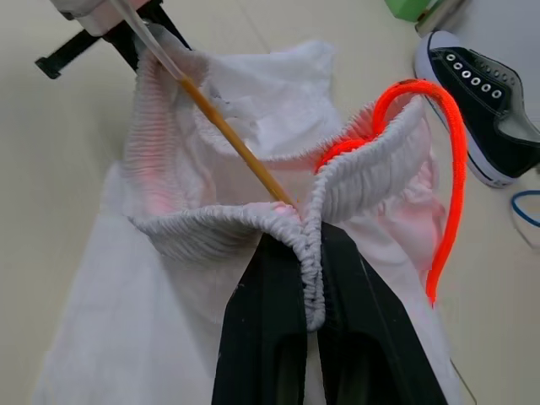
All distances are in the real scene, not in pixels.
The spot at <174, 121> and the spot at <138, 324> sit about 135 millimeters from each other.
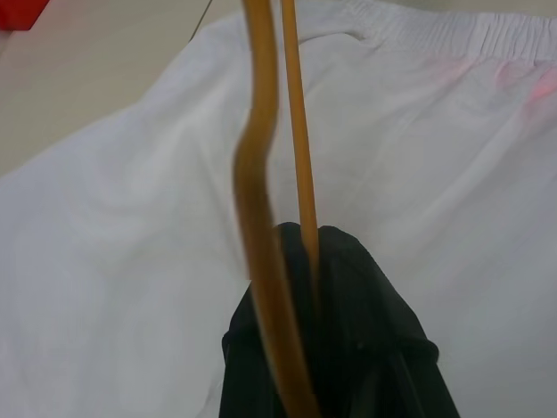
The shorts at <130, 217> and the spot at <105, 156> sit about 58 millimeters from each other.
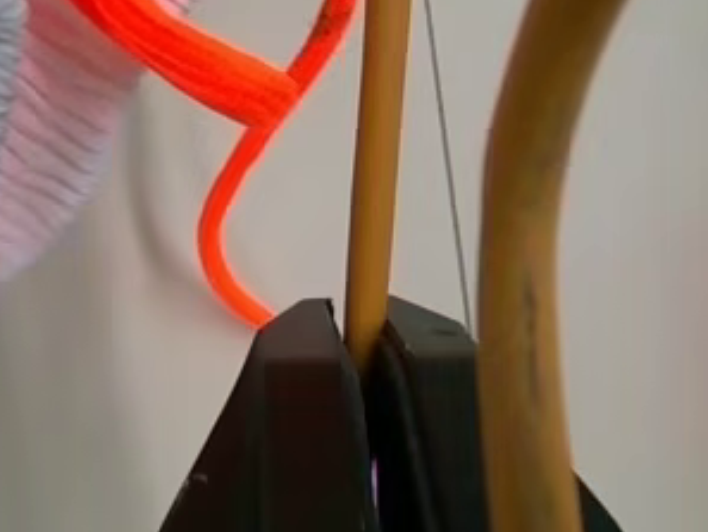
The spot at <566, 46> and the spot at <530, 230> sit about 11 millimeters from each other.
